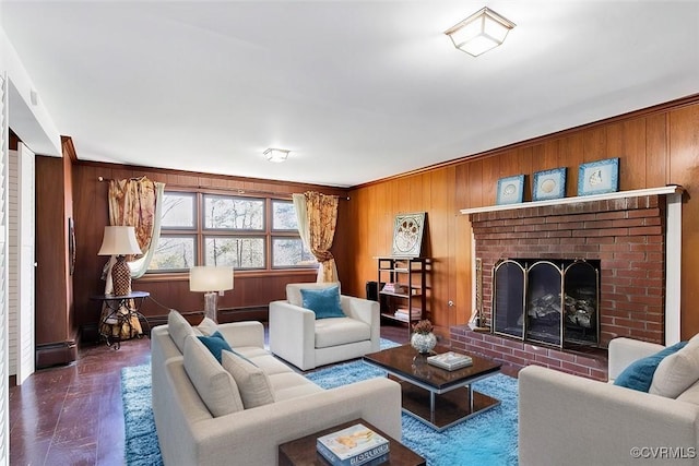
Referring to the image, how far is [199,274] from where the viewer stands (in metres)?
3.43

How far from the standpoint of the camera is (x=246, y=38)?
6.64ft

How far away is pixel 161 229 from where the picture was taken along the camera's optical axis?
17.8 feet

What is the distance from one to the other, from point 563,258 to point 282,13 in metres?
3.28

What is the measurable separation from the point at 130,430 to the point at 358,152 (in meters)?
3.39

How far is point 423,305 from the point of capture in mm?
5312

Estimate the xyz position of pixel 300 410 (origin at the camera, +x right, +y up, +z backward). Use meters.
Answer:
(-0.19, -0.70, -1.48)

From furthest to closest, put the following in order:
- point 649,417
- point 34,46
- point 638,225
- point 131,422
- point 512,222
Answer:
point 512,222
point 638,225
point 131,422
point 34,46
point 649,417

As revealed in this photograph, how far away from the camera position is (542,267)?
382 centimetres

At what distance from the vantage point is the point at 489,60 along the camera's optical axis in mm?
2275

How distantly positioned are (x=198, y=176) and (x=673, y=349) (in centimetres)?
555

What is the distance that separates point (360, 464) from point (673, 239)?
3.17 meters

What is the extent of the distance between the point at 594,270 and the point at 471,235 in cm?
147

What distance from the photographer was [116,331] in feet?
15.6

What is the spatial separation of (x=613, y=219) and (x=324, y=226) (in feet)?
14.3

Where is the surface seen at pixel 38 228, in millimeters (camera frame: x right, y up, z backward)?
(-3091, 43, -3750)

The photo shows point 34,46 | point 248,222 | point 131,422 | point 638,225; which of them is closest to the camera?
point 34,46

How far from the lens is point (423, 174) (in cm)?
544

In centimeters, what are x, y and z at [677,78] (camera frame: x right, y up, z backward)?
(223, 106, -257)

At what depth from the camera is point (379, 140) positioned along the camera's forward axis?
3.99 m

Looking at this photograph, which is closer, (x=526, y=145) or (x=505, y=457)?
(x=505, y=457)

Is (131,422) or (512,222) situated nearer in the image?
(131,422)

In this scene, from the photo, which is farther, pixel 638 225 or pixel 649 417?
pixel 638 225
